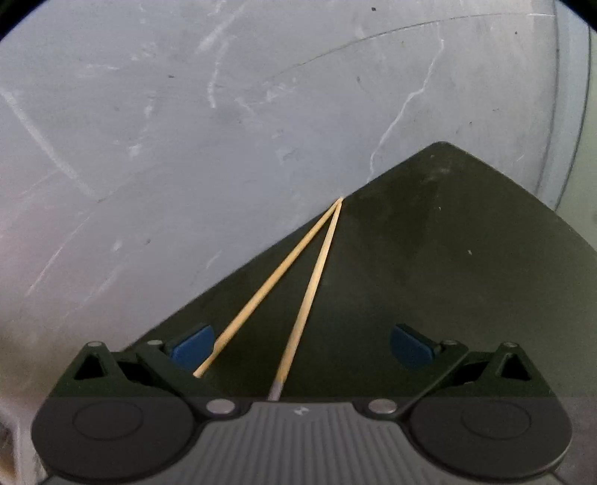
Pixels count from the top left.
am i right that the spot at pixel x=212, y=379 is further from camera than the spot at pixel x=406, y=138
A) Yes
B) No
B)
does the spot at pixel x=438, y=411 sit closer to the lens than the spot at pixel x=370, y=194 does
A) Yes
B) No
A)
Need depth of the spot at pixel x=269, y=295 from the camera.
A) 0.382 metres
B) 0.221 metres
B)
Could you check if the spot at pixel x=319, y=82 is closer to the camera than 0.09 metres?
A) No
B) Yes
A)
Estimate how far from the lens the spot at pixel x=285, y=222 is.
A) 0.129 metres
B) 0.233 metres
B)
What's the straight distance from the spot at pixel x=370, y=194 over to the spot at pixel x=406, y=138?
A) 0.136 metres
B) 0.066 metres
B)
